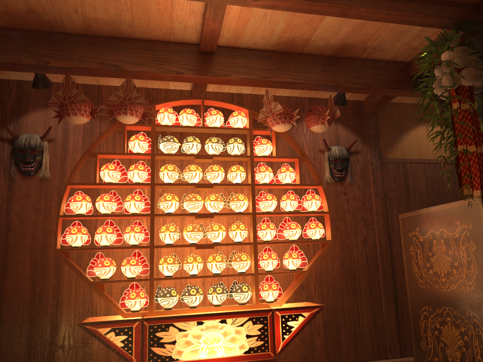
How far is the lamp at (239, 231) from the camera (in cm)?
309.7
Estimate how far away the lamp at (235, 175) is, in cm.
318.7
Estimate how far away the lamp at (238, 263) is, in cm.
306.0
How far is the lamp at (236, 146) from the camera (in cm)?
323.1
